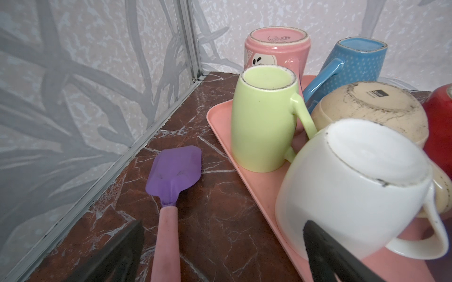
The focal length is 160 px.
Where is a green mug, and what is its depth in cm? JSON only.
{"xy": [269, 105], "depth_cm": 15.0}
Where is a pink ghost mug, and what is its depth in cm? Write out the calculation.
Location: (275, 45)
Edge pixels: (244, 52), (306, 63)
Size in pixels = sqrt((306 - 244)^2 + (63 - 52)^2) = 63 px
Physical size ≈ 7.9 cm
Depth = focal length * physical size / size in pixels = 160 * 7.9 / 63 = 20.1 cm
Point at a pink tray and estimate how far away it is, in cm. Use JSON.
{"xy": [394, 267], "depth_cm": 13.8}
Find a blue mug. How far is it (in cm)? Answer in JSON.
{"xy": [353, 63], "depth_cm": 19.5}
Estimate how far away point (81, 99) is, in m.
0.24
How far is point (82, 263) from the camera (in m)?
0.16
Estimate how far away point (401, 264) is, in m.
0.14
